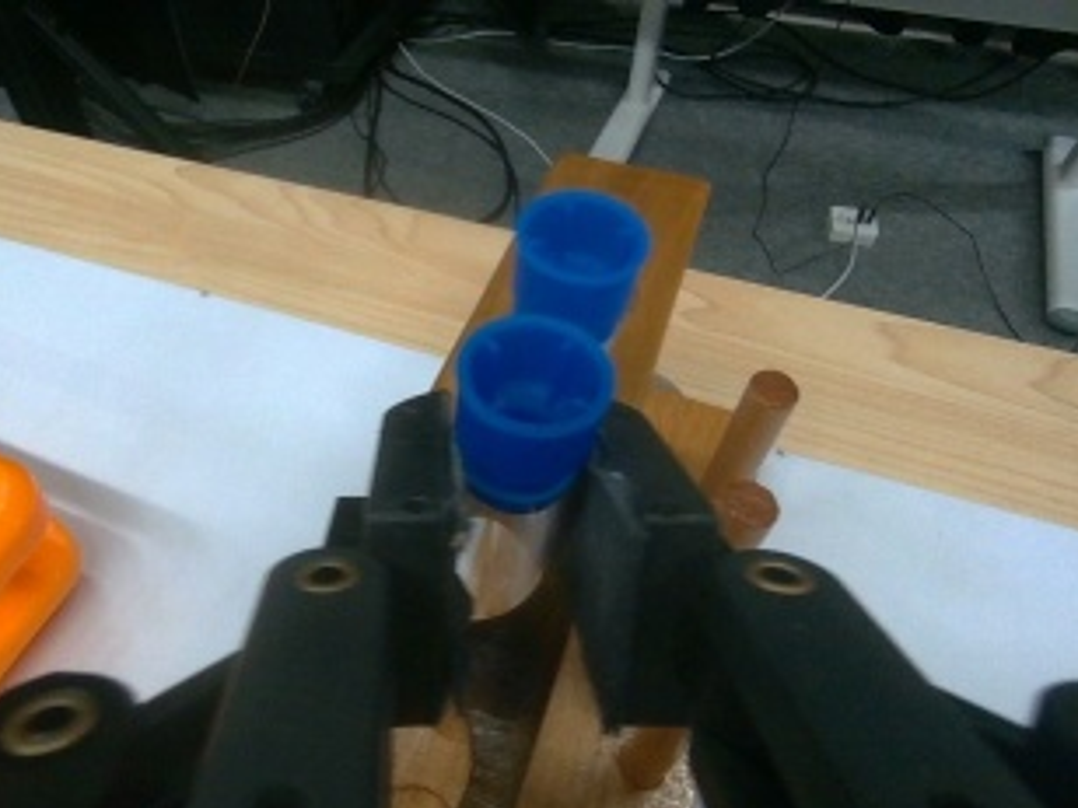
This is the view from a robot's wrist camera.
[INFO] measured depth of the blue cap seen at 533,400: 3.2 inches
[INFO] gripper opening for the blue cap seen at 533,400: 0.5 inches
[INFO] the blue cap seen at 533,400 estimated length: 0.8 inches
